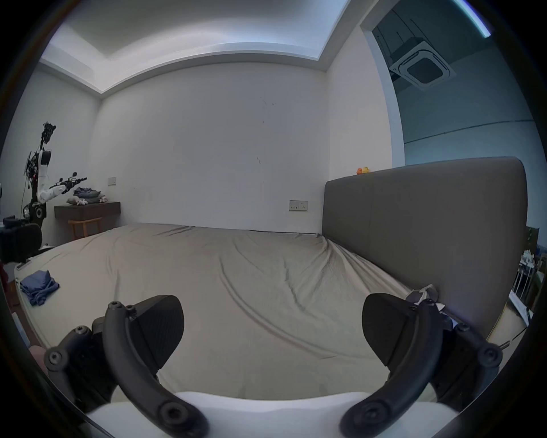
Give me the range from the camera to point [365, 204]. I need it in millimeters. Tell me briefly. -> The distance from the camera to point [365, 204] is 819 millimeters.
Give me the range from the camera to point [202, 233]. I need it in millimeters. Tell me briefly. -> The distance from the camera to point [202, 233] is 1223 millimeters.
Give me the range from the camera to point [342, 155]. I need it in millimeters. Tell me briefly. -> The distance from the camera to point [342, 155] is 1197 millimeters.
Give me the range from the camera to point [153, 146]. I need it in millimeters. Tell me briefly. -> The distance from the camera to point [153, 146] is 1261 millimeters.
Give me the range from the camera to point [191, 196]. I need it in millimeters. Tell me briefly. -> The distance from the camera to point [191, 196] is 1384 millimeters.
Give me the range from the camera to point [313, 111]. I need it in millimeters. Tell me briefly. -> The distance from the camera to point [313, 111] is 1370 millimeters.
